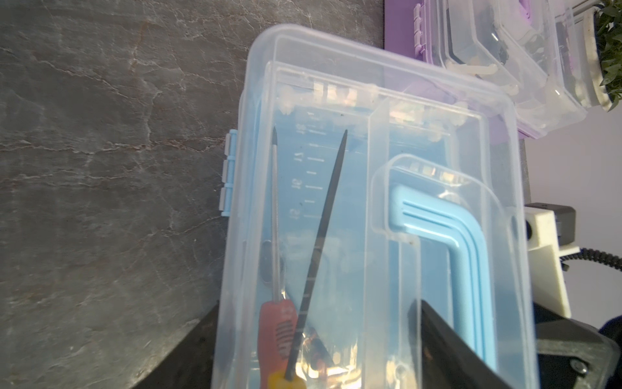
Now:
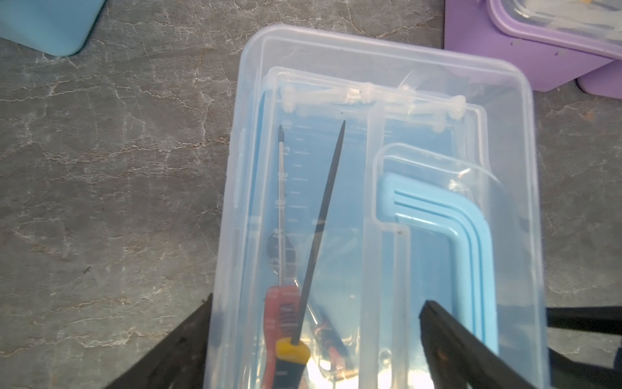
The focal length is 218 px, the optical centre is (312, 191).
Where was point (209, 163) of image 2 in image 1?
[157, 172]
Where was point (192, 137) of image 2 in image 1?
[130, 137]
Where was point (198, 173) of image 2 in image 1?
[142, 185]
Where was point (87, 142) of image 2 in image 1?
out of view
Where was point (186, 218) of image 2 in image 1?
[124, 243]
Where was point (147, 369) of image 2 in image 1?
on the gripper
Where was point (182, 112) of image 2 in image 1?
[113, 101]
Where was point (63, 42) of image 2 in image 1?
out of view
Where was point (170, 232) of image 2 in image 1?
[98, 265]
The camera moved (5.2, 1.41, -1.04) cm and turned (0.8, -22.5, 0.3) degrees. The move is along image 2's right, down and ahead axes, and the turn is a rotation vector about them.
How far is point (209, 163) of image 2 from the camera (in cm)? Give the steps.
In image 1: (157, 172)
Lens distortion: small
With the camera's turn undone = (157, 172) rotated by (-0.8, 22.5, -0.3) degrees = (262, 178)
Shift in x = 262 - 209 = 53 px
Pixels from centre = 262 - 312 = -50 px
Depth = (focal length * move right - pixels from centre * move ahead) / shift = (218 * 5.2 - (-50) * (-1.04)) / 53 = (1133.6 - 52) / 53 = 1081.6 / 53 = 20.4 cm
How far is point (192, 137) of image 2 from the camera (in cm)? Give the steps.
In image 1: (130, 137)
Lens distortion: small
With the camera's turn undone = (130, 137) rotated by (-0.8, 22.5, -0.3) degrees = (244, 151)
Shift in x = 244 - 192 = 52 px
Pixels from centre = 244 - 312 = -68 px
Depth = (focal length * move right - pixels from centre * move ahead) / shift = (218 * 5.2 - (-68) * (-1.04)) / 52 = (1133.6 - 70.72) / 52 = 1062.88 / 52 = 20.4 cm
